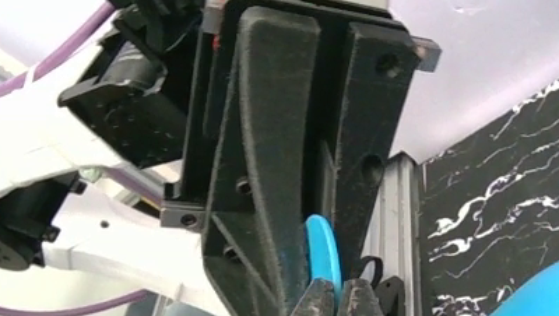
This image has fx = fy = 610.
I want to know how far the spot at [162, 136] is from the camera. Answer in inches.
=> 12.4
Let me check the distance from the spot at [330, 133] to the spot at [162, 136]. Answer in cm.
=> 14.1
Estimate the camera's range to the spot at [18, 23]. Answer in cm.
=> 75.0
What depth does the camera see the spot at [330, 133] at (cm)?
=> 19.3
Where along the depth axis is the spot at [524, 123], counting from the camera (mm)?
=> 646
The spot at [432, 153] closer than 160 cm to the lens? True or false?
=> True
